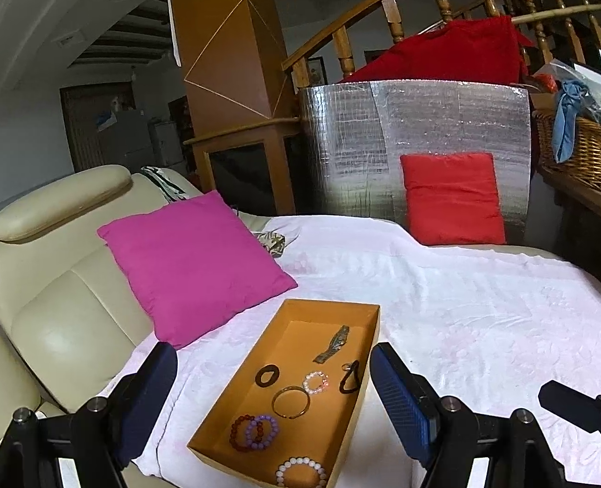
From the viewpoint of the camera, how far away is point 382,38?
11.852ft

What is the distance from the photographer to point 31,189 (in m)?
2.36

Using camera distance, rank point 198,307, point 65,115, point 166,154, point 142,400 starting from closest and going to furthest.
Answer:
point 142,400
point 198,307
point 65,115
point 166,154

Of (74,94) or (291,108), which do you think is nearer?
(291,108)

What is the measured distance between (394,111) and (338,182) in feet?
1.34

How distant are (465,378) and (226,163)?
111.1 cm

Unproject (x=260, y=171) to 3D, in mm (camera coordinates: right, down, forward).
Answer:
(-155, -290, 1119)

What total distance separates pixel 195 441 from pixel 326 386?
0.22m

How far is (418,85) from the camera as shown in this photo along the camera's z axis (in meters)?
0.95

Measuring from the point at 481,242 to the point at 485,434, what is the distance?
102.3 centimetres

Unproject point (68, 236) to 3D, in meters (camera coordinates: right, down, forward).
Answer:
(-0.612, -0.037, 0.581)

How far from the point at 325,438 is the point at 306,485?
76 mm

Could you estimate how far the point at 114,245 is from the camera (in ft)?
1.91

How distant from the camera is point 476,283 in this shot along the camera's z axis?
62.1 cm

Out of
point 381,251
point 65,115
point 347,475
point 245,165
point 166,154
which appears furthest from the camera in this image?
point 166,154

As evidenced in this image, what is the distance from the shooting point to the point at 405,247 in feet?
2.61

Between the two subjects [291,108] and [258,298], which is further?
[291,108]

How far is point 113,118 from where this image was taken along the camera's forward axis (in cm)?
330.5

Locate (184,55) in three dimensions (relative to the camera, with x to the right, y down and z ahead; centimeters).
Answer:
(-46.7, -83.1, 97.1)

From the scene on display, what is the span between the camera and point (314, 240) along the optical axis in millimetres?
867

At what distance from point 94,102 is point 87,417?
489.6cm

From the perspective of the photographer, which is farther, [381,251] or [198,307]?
[381,251]

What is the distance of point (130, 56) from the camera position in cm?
309.8
